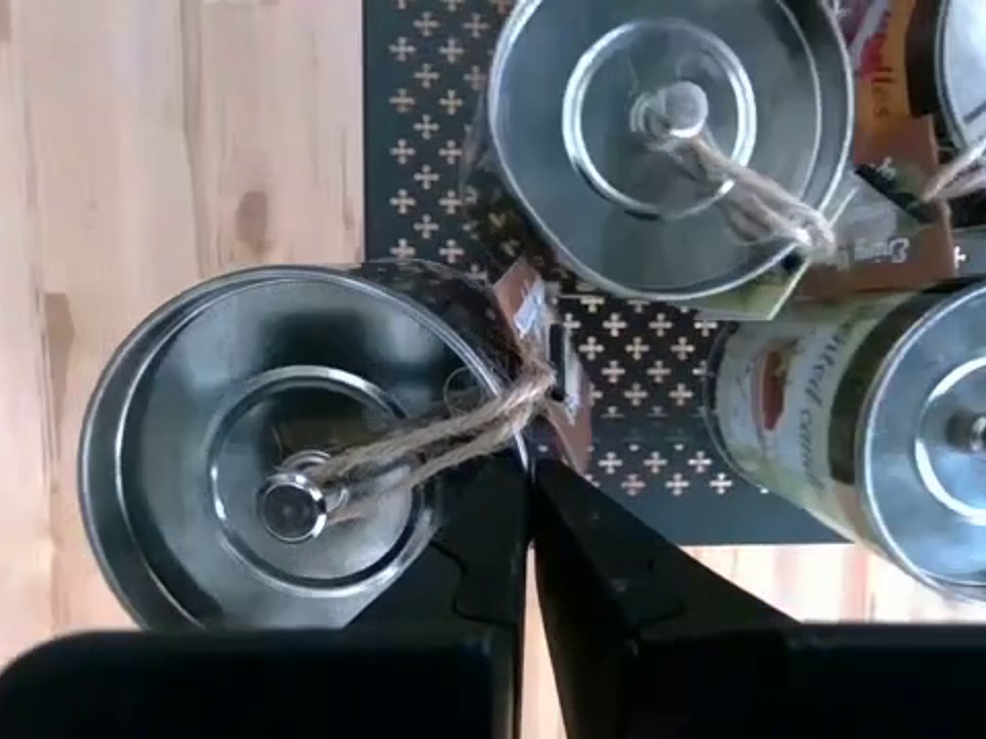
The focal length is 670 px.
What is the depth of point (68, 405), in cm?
35.6
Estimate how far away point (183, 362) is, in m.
0.115
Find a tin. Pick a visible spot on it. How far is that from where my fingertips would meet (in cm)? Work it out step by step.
Where the fingertips would meet: at (537, 482), depth: about 10.9 cm
Tin: at (867, 386), depth: about 14.6 cm
Forward = object depth - fingertip depth = 14.6 - 10.9 = 3.7 cm
Right of the fingertips: about 7.6 cm
Down from the fingertips: about -1.5 cm
Total distance = sqrt(forward^2 + right^2 + down^2) = sqrt(3.7^2 + 7.6^2 + (-1.5)^2) = 8.6 cm
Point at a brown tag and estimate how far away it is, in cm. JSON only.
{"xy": [904, 259], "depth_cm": 15.4}
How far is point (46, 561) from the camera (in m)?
0.365
